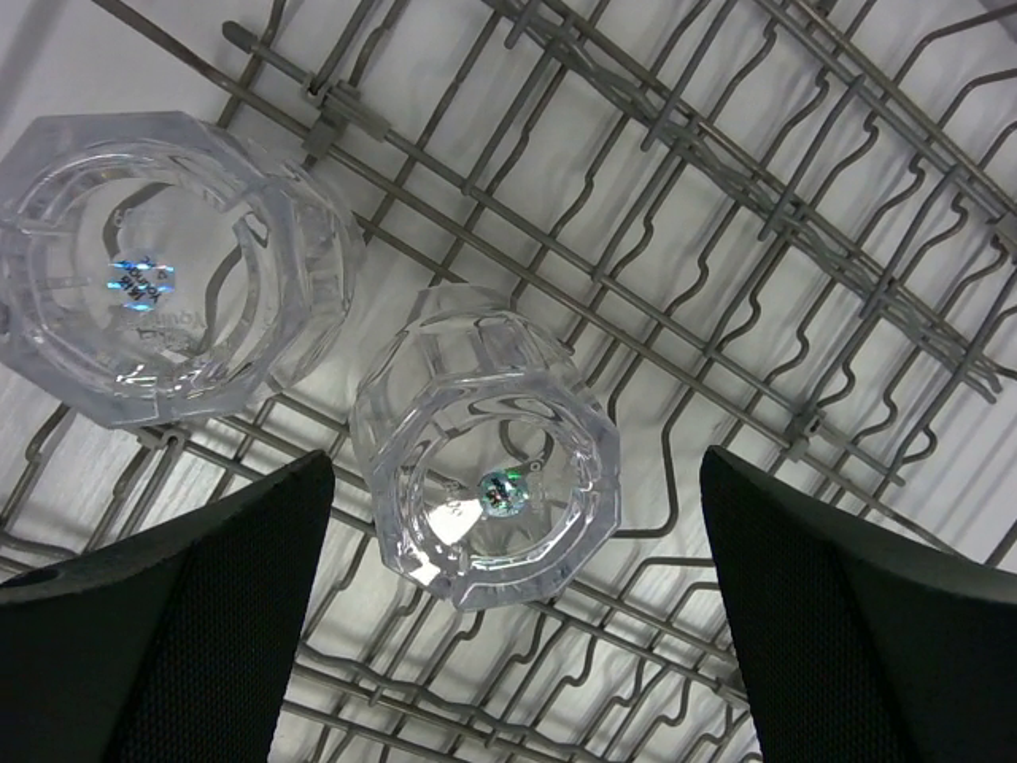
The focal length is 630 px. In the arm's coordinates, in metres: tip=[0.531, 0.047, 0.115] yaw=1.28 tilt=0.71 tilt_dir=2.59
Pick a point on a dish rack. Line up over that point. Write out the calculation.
Dish rack: at (765, 239)
Going straight down, the gripper lands at: (458, 385)
Gap right in the picture ≈ 0.118 m
Gap up in the picture ≈ 0.056 m
Picture right, in the arm's axes = (cos(yaw), sin(yaw)) = (cos(1.28), sin(1.28)) = (0.287, 0.958)
Picture up, in the arm's axes = (-sin(yaw), cos(yaw)) = (-0.958, 0.287)
Move = gap right * picture right + gap up * picture up = 0.118 * (0.287, 0.958) + 0.056 * (-0.958, 0.287) = (-0.020, 0.129) m
Target = tip + move = (0.531, 0.047) + (-0.020, 0.129) = (0.511, 0.176) m
Distance to move = sqrt((-0.020)^2 + 0.129^2) = 0.131 m
Lined up before moving (within 0.02 m)? 0.131 >= 0.02, so no
